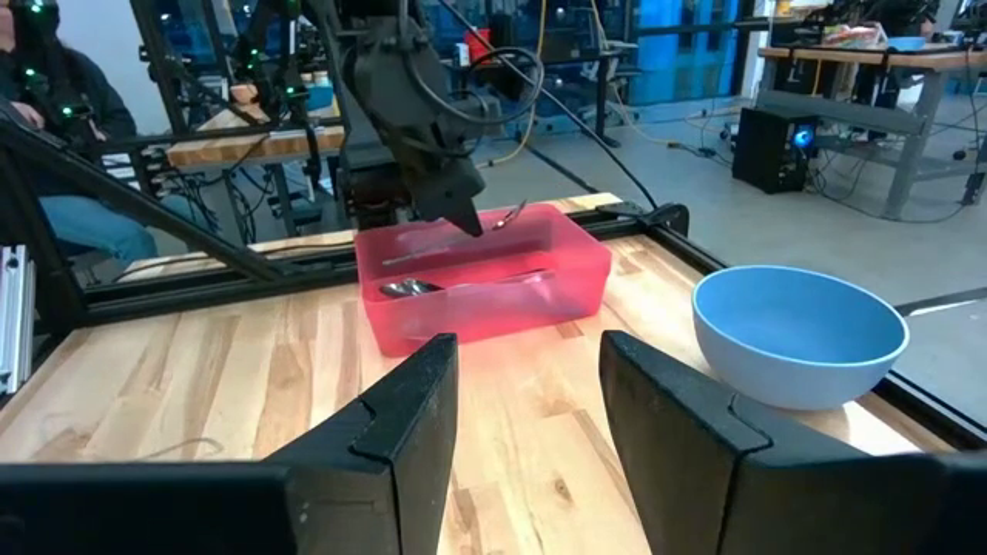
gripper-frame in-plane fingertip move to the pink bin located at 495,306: left 0.7 centimeters and down 14.7 centimeters
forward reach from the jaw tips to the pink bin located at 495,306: 35.3 centimeters
